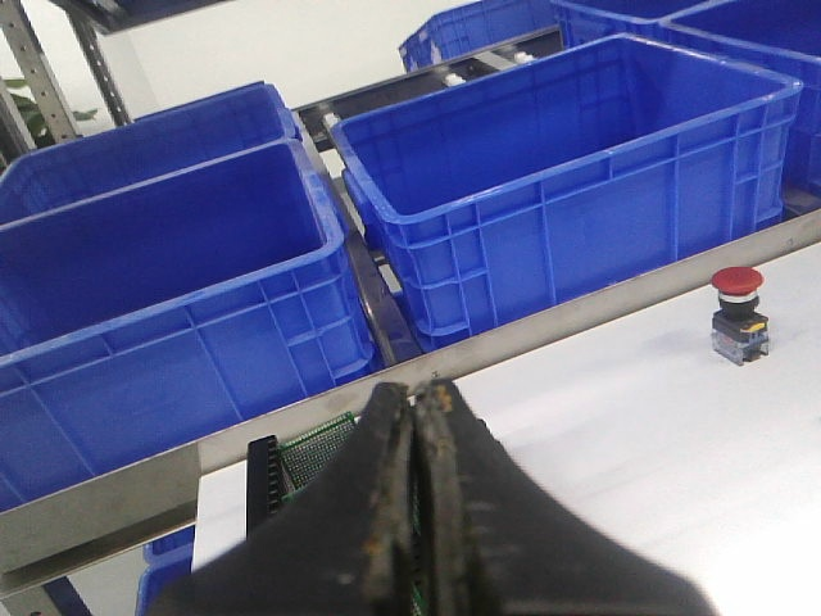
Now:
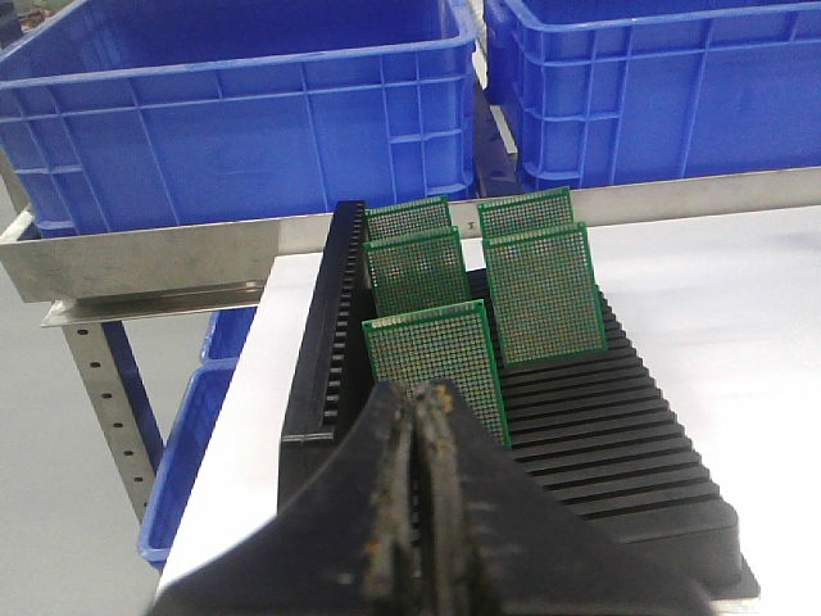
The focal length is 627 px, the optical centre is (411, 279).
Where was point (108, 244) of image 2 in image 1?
[25, 515]
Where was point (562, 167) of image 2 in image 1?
[450, 320]
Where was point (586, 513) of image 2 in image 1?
out of view
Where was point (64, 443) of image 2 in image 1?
out of view
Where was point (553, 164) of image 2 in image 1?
[442, 321]
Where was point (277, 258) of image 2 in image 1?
[202, 478]
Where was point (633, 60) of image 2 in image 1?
[484, 227]
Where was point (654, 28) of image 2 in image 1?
[495, 198]
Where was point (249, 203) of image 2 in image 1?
[161, 434]
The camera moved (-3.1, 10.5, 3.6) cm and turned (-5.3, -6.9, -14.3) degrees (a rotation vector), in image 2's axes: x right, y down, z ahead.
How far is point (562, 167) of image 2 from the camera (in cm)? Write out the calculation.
Match in image 1: (450, 320)
Lens distortion: small
Corrected for the turn = (450, 320) rotated by (5.3, 6.9, 14.3) degrees = (522, 281)
Disparity in y = 281 - 167 = 114 px
Pixels from centre = 281 - 279 = 2 px
Depth = (focal length * move down - pixels from centre * move ahead) / disparity = (627 * 10.5 - 2 * 3.6) / 114 = (6583.5 - 7.2) / 114 = 6576.3 / 114 = 57.7 cm
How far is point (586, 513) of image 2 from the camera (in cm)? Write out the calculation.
Match in image 1: out of view, so can't triangulate
Depth by eye ≈ 26.9 cm
